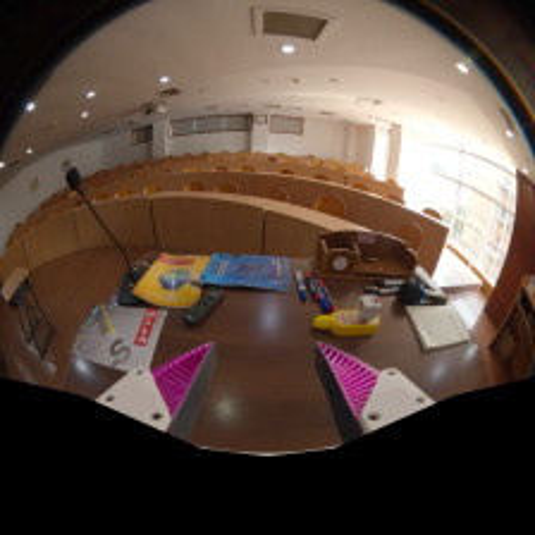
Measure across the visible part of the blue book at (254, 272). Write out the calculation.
True size: about 28.6 cm
Edges: (204, 270), (290, 274)
Size in pixels = sqrt((290 - 204)^2 + (274 - 270)^2) = 86 px
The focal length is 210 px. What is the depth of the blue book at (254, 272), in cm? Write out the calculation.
Distance from the camera = focal length * true size / size in pixels = 210 * 28.6 / 86 = 69.8 cm
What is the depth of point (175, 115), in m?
4.608
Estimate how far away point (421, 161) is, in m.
3.652
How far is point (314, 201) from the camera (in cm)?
286.9
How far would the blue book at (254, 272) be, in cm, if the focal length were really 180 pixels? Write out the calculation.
Distance from the camera = focal length * true size / size in pixels = 180 * 28.6 / 86 = 59.9 cm
